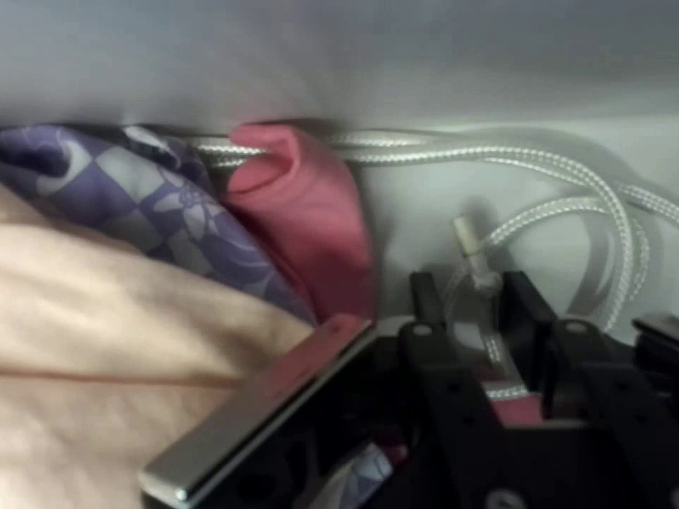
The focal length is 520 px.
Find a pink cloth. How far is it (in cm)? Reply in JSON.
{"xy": [291, 188], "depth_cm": 16.2}
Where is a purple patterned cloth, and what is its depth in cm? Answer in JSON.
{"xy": [127, 188], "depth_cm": 15.4}
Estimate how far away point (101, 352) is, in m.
0.125
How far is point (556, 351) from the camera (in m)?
0.122
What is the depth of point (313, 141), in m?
0.165
